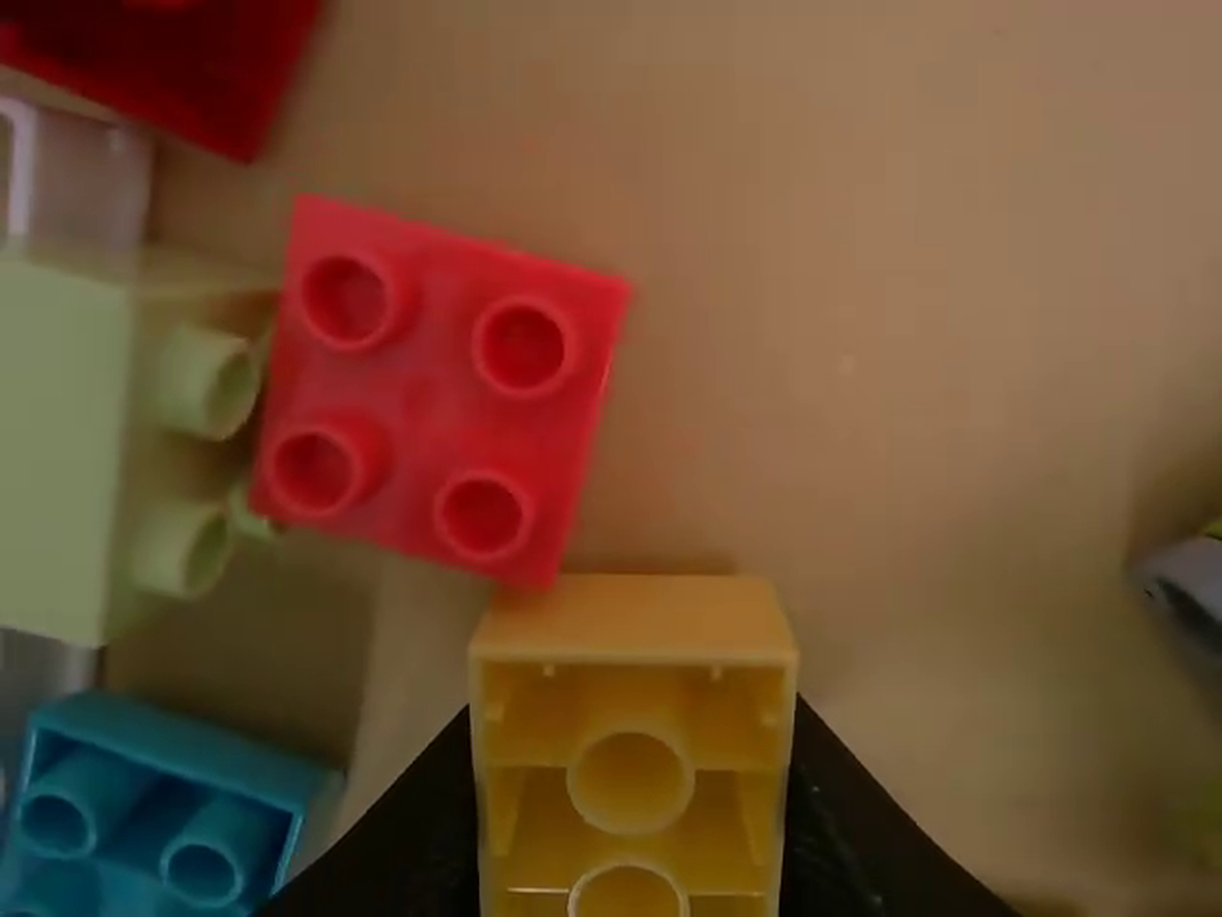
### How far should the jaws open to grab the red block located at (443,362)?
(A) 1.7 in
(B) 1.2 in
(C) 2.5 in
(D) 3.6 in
B

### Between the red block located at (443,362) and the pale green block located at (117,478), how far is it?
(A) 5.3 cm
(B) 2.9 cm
B

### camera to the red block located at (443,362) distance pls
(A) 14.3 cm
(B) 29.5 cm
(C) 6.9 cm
C

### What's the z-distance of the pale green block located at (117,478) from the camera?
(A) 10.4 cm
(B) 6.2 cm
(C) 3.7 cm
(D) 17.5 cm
B

